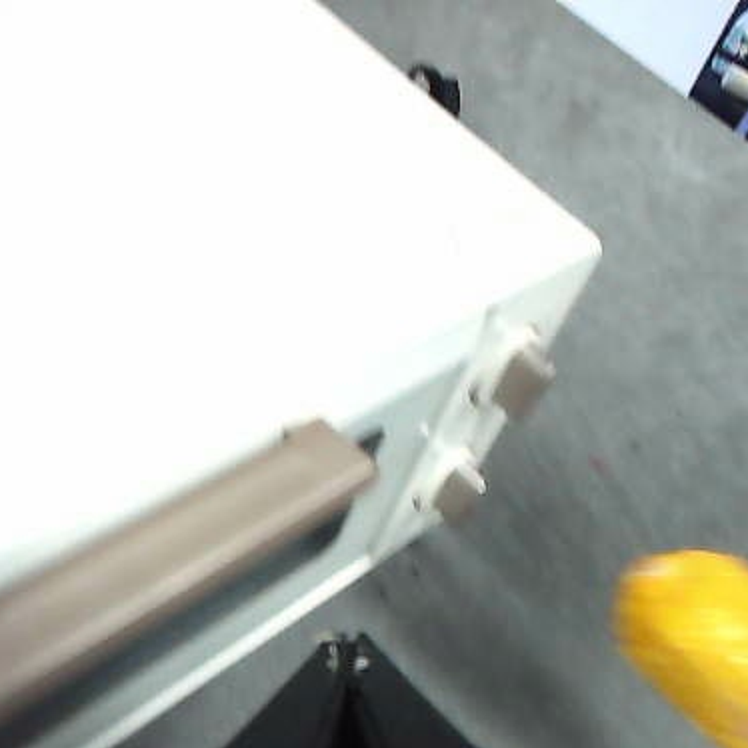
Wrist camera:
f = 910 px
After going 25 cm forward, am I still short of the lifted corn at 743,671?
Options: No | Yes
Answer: No
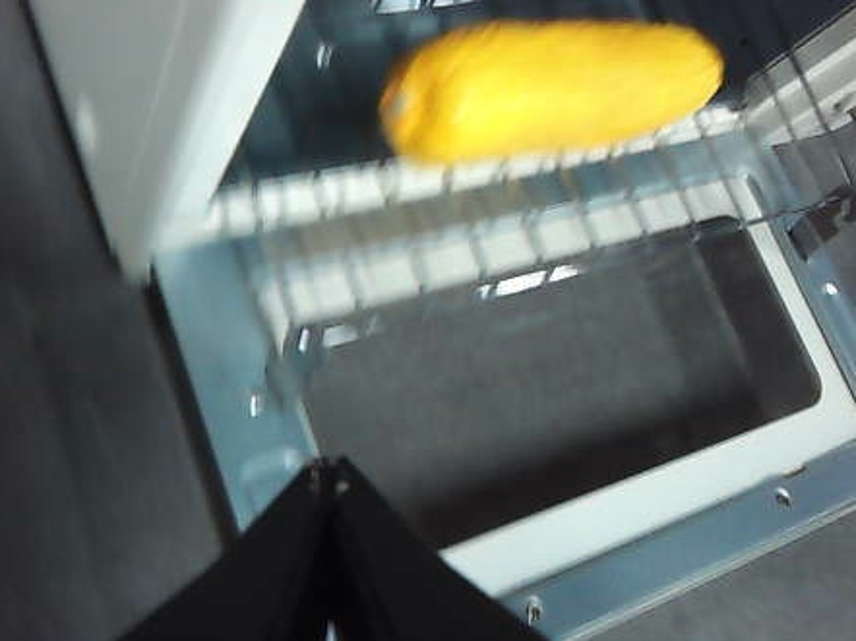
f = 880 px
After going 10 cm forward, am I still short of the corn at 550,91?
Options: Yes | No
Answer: Yes
